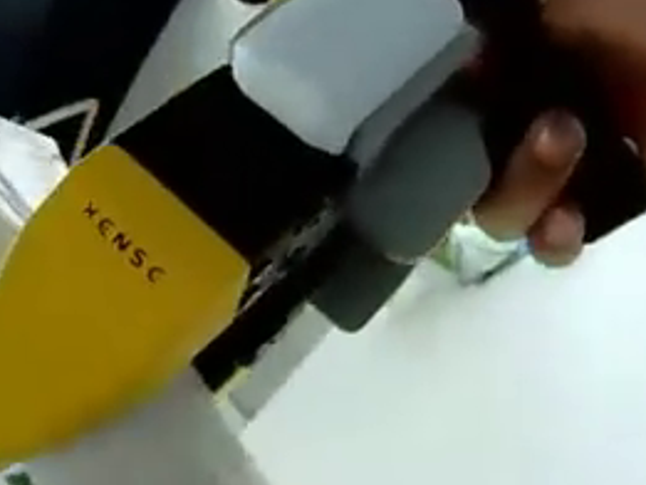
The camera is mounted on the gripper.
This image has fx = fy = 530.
**Depth check: which is nearer the camera, point (21,60) or point (372,367)?**
point (372,367)

**Quick one: depth of point (53,248) in inches? Leave out the unit.**
2.3

**How much distance lies between point (77,303) and point (53,248), point to point in inches? Leave out the unit.**
0.3

**Tell me if point (332,112) is beyond 1.6 in from the camera.**
Yes.

**Quick check: how far is point (332,112) from point (372,367) in inches? Leave out the unit.**
39.8

**Compute the depth of point (77,303) in camera coordinates. (Unit: inches) Leave out the unit.**
2.3

**what's the gap in depth from point (431,483) to point (231,25)
(Unit: inches) Leave out the unit.**
89.5

